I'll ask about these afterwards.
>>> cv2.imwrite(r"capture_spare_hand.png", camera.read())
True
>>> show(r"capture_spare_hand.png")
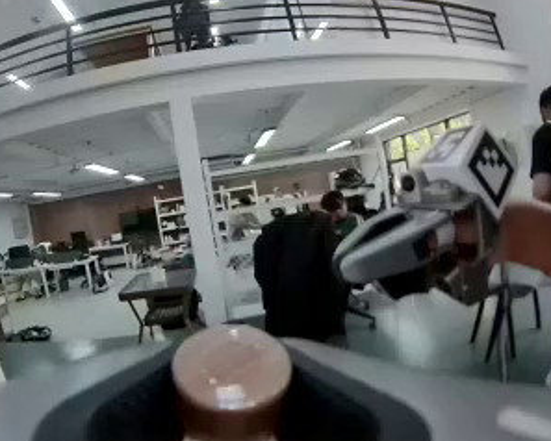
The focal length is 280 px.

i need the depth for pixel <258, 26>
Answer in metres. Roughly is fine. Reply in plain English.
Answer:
From the lens, pixel <258, 26> is about 3.4 meters away.
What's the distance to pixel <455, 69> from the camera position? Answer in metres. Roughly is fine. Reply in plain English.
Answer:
Seen from the camera, pixel <455, 69> lies at a depth of 3.7 meters.
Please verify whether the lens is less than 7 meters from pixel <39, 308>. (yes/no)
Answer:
Yes.
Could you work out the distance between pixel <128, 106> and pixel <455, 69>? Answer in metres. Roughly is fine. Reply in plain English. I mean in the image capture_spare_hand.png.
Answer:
Pixel <128, 106> and pixel <455, 69> sit about 4.6 meters from each other.
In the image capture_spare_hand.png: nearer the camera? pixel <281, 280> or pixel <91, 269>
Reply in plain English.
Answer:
Of the two, pixel <281, 280> and pixel <91, 269>, the one nearest the camera is pixel <281, 280>.
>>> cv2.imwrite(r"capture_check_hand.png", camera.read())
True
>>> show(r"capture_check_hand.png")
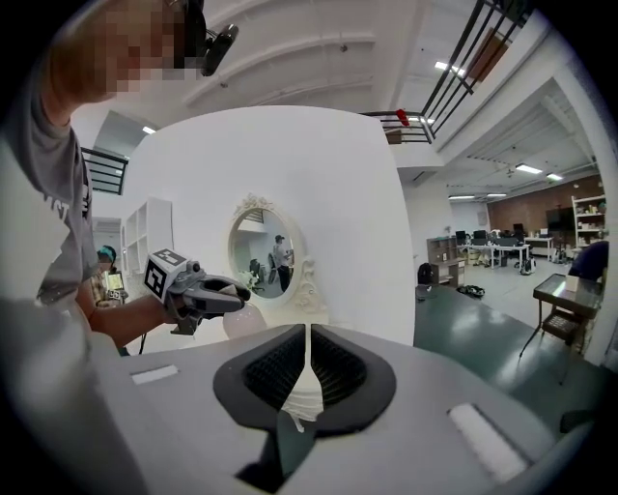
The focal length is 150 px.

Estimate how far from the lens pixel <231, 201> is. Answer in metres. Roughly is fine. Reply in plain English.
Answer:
The camera is separated from pixel <231, 201> by 1.0 meters.
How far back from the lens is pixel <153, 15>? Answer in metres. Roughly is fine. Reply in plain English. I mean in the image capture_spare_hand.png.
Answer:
Measured from the camera, pixel <153, 15> is 3.0 meters away.
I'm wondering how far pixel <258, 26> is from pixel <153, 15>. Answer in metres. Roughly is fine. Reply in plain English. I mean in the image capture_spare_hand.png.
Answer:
The straight-line distance between pixel <153, 15> and pixel <258, 26> is 1.5 meters.
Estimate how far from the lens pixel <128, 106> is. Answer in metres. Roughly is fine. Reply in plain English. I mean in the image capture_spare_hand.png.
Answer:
The image puts pixel <128, 106> at a depth of 2.6 meters.
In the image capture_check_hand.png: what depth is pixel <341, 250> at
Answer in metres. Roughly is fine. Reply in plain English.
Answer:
From the lens, pixel <341, 250> is about 0.8 meters away.
